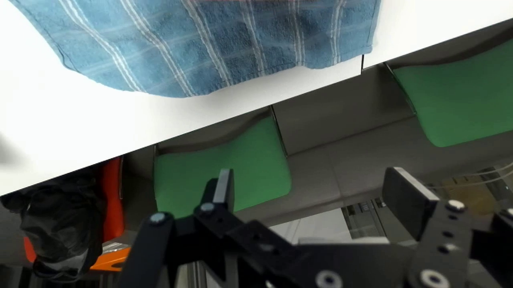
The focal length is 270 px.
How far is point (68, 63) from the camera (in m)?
0.33
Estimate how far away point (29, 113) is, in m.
0.40
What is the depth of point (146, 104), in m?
0.43
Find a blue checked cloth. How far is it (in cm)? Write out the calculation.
Location: (171, 48)
Edge pixels: (53, 48), (371, 48)
Apparent size = 371 − 53 = 318 px
True size ≈ 42.2 cm
Depth = focal length × true size ÷ apparent size = 270 × 42.2 ÷ 318 = 35.8 cm
